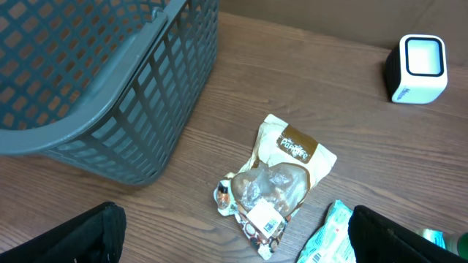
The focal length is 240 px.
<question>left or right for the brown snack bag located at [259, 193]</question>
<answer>right</answer>
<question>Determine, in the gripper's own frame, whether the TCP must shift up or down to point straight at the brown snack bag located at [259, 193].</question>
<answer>down</answer>
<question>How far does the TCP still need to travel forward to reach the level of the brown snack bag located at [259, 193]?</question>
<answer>0.233 metres</answer>
